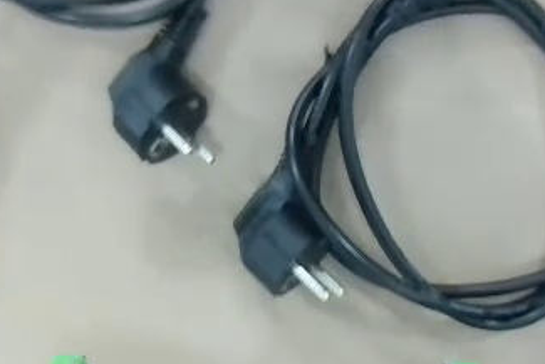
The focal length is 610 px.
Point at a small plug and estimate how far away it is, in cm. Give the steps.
Position in the image: (280, 244)
Endpoints: (243, 264), (315, 226)
Span in the image = √((315 − 243)² + (264 − 226)²) = 81 px
Physical span ≈ 3.4 cm
Depth = focal length × physical span / span in the image = 610 × 3.4 / 81 = 25.6 cm
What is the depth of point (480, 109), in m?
0.266
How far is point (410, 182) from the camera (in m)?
0.270
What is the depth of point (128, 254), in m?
0.274
